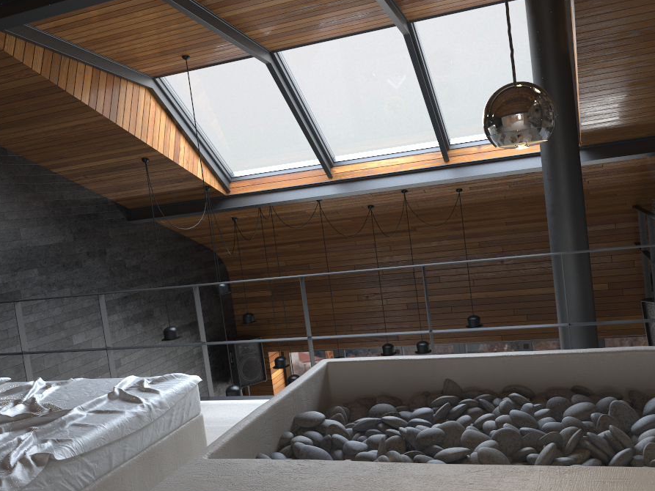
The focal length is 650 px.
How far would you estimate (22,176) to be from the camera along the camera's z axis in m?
6.67

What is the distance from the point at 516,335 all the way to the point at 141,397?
6766mm

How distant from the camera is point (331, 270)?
970 cm

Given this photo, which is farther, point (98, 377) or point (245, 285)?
point (245, 285)

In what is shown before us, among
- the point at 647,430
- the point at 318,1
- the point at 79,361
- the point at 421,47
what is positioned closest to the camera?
the point at 647,430

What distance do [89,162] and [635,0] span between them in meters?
5.23

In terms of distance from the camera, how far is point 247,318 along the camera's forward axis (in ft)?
27.9

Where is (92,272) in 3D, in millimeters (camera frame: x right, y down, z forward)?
(-2677, 305, 7462)

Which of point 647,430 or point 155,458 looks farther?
point 155,458

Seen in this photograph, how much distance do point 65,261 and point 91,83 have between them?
2.25 m

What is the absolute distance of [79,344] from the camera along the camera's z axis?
282 inches

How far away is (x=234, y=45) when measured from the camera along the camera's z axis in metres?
5.83

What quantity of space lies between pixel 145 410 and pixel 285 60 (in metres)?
4.17

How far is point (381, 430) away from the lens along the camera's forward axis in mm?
2858

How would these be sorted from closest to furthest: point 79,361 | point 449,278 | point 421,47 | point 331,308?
point 421,47
point 79,361
point 449,278
point 331,308

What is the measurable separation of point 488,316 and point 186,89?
5.02 metres

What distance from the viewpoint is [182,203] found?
7.95 meters

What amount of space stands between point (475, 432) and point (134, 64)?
492 centimetres

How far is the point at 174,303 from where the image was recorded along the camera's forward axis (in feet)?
29.2

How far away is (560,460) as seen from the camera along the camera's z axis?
7.40 feet

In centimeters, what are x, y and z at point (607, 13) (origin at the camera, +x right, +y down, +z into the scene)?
(187, -155, 432)

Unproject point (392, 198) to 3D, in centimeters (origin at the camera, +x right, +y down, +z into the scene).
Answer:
(77, -56, 775)

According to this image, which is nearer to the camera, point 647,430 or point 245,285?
point 647,430
